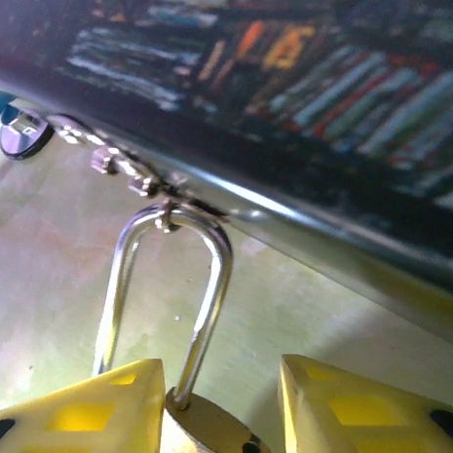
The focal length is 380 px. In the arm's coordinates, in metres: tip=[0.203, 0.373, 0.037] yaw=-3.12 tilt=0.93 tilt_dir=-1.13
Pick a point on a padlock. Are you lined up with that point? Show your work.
Padlock: at (209, 429)
Going straight down, the gripper lands at: (260, 375)
Gap right in the picture ~ -0.003 m
Gap up in the picture ~ -0.012 m
Picture right, in the arm's axes = (cos(yaw), sin(yaw)) = (cos(-3.12), sin(-3.12)) = (-1.000, -0.022)
Picture up, in the arm's axes = (-sin(yaw), cos(yaw)) = (0.022, -1.000)
Move = gap right * picture right + gap up * picture up = -0.003 * (-1.000, -0.022) + (-0.012) * (0.022, -1.000) = (0.003, 0.012) m
Goal = tip + move = (0.203, 0.373) + (0.003, 0.012) = (0.206, 0.385) m
Length of the move = sqrt(0.003**2 + 0.012**2) = 0.012 m
Lined up (within 0.02 m)? 0.012 < 0.02, so yes
